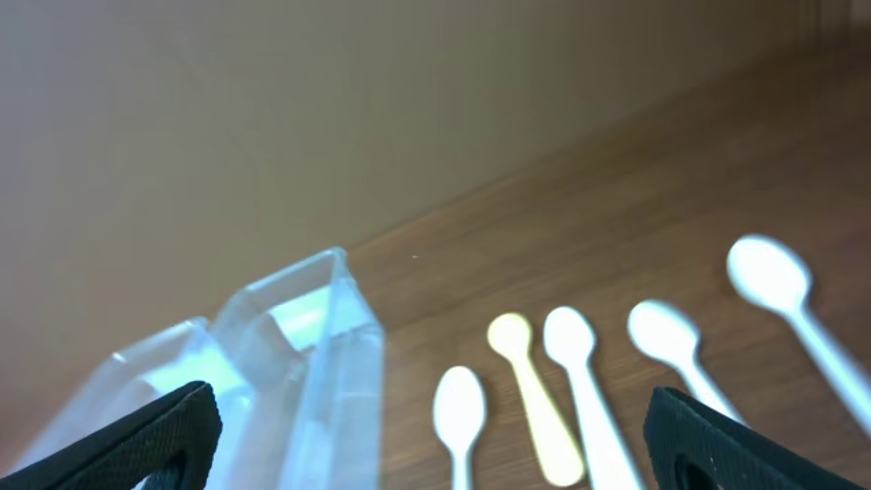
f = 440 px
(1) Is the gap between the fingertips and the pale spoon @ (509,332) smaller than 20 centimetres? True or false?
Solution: False
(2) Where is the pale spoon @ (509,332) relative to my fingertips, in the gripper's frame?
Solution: 6.2 centimetres right, 14.5 centimetres down and 22.7 centimetres forward
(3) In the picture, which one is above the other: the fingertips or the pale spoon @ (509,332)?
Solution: The pale spoon @ (509,332)
